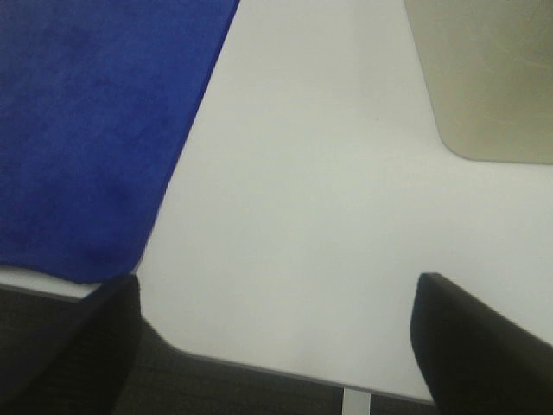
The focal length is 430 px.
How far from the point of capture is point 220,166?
0.417 m

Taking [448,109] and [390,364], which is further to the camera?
[448,109]

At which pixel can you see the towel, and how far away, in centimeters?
(86, 130), 42.7 centimeters

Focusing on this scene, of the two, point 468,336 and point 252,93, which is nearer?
point 468,336

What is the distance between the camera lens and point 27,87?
45.0 cm

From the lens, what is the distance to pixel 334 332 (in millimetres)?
341

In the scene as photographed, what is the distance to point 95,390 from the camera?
9.3 cm

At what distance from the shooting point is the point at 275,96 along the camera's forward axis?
473 mm

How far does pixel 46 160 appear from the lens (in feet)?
1.327

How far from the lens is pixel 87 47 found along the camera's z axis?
487mm

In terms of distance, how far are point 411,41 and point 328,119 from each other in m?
0.175

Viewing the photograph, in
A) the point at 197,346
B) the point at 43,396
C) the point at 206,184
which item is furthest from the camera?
the point at 206,184

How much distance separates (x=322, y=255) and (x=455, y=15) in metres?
0.264

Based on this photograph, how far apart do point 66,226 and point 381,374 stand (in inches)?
11.09

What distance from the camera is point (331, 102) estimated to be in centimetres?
47.4

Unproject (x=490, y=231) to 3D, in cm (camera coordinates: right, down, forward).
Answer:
(19.7, 3.6, 40.1)

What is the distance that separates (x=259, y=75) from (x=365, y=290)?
265 mm

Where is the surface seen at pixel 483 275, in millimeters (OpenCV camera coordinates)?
(178, 71, 377)
